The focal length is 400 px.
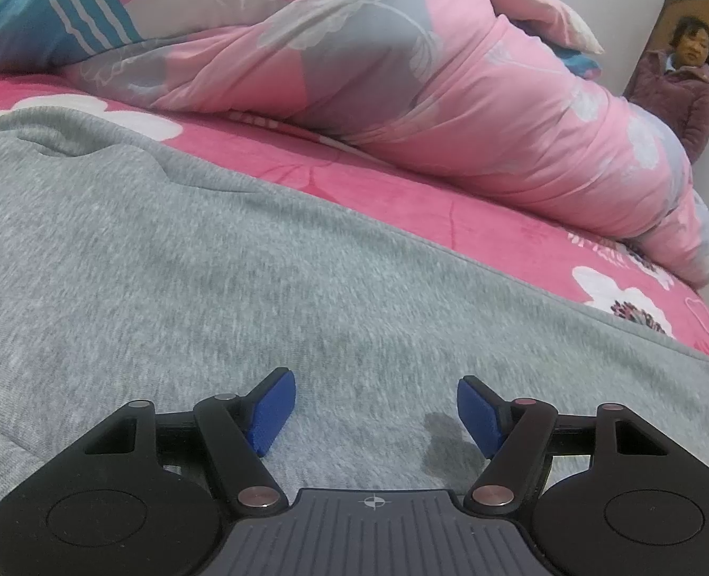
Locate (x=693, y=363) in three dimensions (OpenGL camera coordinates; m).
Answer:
(0.403, -0.089, -0.339)

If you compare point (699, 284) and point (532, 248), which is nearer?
point (532, 248)

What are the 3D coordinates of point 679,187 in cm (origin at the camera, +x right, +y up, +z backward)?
(62.9, 20.3, -56.2)

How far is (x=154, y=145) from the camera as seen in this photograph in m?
0.240

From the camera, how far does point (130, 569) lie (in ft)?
0.136

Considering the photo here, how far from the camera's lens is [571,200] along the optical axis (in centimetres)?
46.8

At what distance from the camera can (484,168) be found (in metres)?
0.426

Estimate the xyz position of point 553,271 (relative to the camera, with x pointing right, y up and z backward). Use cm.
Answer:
(20.3, 1.8, -37.1)

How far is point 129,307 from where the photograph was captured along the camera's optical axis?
0.148 m

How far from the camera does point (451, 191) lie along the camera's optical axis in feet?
1.420

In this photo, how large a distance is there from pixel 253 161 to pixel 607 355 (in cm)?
33.5

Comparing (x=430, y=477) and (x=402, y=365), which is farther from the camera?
(x=402, y=365)

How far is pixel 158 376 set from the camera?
0.432 ft

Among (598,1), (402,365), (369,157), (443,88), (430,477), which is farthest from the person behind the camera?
(598,1)

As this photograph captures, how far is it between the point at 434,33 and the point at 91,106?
351 mm

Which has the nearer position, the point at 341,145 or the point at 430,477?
the point at 430,477

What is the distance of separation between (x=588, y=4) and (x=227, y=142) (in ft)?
8.474

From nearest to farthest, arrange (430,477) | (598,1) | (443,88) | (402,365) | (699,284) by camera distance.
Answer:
(430,477), (402,365), (443,88), (699,284), (598,1)

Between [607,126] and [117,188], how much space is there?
570 mm

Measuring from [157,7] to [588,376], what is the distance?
500 millimetres

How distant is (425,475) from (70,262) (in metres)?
0.176

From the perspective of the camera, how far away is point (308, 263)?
222 millimetres

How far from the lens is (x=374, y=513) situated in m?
0.060
